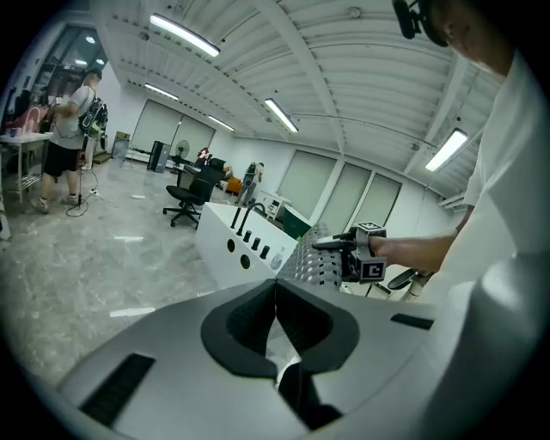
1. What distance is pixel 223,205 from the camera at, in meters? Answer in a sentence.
Seen from the camera, pixel 223,205 lies at a depth of 1.50 meters.
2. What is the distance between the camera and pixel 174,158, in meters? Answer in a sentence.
In this image, the depth of pixel 174,158 is roughly 4.23 meters.
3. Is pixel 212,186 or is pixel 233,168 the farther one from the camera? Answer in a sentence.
Of pixel 212,186 and pixel 233,168, the camera is farther from pixel 233,168.
